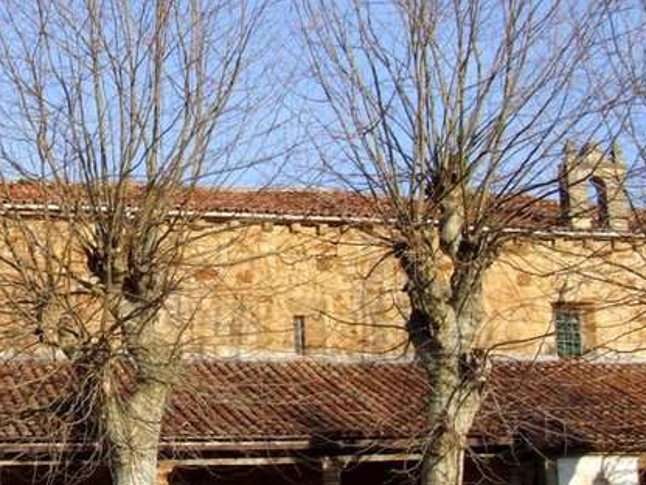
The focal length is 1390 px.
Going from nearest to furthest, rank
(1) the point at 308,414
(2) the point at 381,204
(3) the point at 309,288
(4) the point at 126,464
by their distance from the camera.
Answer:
1. (4) the point at 126,464
2. (2) the point at 381,204
3. (1) the point at 308,414
4. (3) the point at 309,288

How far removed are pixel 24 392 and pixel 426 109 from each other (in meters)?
6.32

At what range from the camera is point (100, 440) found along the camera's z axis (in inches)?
502

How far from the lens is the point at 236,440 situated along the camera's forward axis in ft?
54.7

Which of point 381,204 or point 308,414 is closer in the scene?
point 381,204

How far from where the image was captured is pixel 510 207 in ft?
46.4

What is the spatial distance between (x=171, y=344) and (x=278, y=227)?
795cm

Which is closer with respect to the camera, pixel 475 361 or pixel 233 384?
pixel 475 361

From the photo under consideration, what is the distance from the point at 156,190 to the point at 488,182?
334 centimetres

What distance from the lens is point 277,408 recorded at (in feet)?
59.1

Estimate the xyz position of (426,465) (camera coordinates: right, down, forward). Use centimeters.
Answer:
(101, 219, 1380)

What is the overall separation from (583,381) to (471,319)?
7.42 m

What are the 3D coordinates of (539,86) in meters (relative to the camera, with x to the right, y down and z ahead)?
(2.12, -1.54, 13.99)

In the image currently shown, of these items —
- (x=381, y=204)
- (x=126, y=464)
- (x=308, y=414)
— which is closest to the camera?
(x=126, y=464)

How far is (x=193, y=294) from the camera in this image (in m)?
19.6

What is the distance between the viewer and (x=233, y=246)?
2109 cm

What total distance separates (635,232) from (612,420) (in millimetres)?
2913

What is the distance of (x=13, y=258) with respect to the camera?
12603 mm

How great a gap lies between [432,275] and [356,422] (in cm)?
439

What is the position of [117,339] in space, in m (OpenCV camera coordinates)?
(-1.89, 0.89, 12.68)

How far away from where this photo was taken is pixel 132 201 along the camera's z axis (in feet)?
43.8

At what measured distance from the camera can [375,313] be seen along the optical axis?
847 inches

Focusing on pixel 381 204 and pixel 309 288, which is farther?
pixel 309 288
